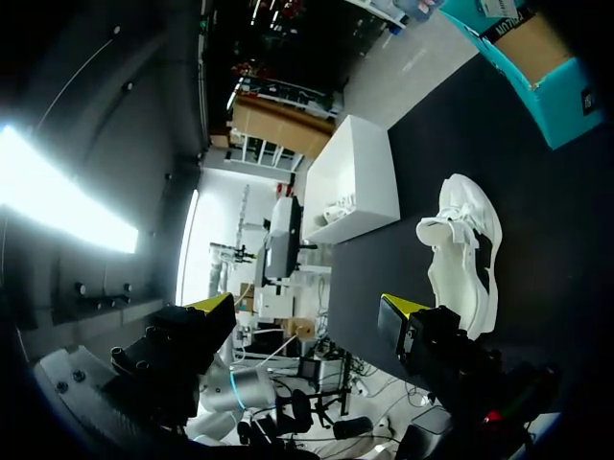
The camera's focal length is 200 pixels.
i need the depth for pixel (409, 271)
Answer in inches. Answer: 17
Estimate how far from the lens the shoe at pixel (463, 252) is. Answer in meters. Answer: 0.21
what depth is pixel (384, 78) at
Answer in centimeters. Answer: 186
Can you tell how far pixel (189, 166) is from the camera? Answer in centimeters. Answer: 452
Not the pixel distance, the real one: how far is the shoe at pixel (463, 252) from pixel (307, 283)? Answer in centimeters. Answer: 320
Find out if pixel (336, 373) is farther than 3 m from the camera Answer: No
